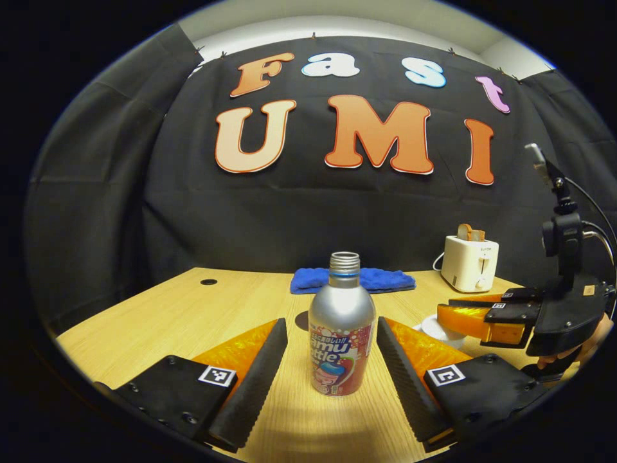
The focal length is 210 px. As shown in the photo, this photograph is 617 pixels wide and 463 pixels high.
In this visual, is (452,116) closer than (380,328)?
No

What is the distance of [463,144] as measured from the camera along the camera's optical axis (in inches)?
21.06

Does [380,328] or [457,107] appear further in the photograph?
[457,107]

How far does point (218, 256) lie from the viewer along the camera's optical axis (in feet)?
2.058

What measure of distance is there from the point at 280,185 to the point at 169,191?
40.9 centimetres

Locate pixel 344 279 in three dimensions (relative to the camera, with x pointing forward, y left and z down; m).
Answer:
(0.154, -0.028, 0.042)

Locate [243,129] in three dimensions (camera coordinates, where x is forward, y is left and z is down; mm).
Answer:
(579, 221, -380)

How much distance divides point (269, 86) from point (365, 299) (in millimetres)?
815

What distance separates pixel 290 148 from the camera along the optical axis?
0.563m

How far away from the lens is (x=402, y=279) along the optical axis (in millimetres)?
488

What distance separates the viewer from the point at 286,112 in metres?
0.557

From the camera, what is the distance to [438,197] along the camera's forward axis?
0.575m

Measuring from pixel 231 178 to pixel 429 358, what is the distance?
64.8cm

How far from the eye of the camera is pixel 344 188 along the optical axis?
1.888 ft

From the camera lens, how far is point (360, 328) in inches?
5.57

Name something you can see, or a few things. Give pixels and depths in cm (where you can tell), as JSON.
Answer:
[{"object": "silver water bottle", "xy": [341, 328]}, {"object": "white teacup", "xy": [438, 329], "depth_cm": 18.6}]

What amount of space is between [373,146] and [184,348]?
70.0 cm

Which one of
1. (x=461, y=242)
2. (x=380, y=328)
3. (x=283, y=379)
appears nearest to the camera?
(x=380, y=328)
